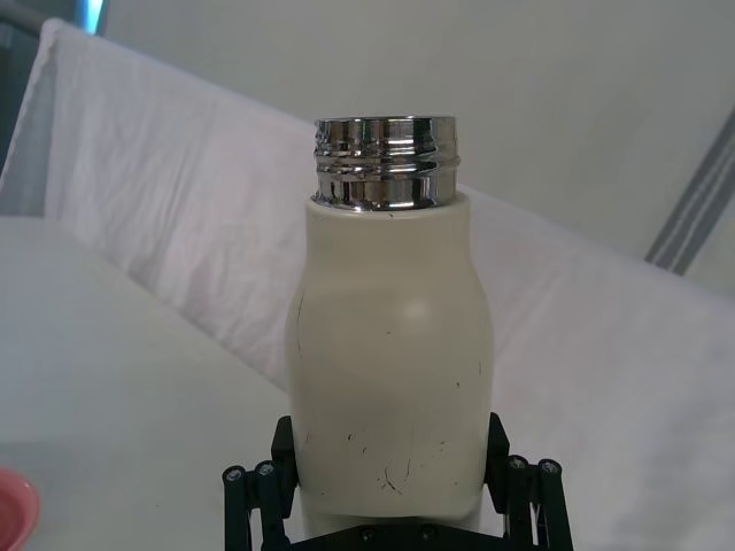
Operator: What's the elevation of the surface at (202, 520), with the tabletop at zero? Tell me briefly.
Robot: Its height is 0.0 inches.
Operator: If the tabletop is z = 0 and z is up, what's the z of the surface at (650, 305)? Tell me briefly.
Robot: It's 10.8 inches up.
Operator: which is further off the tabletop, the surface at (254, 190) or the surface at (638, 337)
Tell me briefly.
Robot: The surface at (638, 337) is higher.
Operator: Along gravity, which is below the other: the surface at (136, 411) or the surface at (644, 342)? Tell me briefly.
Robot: It's the surface at (136, 411).
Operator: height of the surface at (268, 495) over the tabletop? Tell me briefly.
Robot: It's 8.2 inches up.
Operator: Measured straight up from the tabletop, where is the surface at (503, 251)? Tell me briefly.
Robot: It's 10.4 inches up.
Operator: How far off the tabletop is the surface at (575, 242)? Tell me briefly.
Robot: It's 11.9 inches up.
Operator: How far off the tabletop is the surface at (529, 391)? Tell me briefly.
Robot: Its height is 5.5 inches.
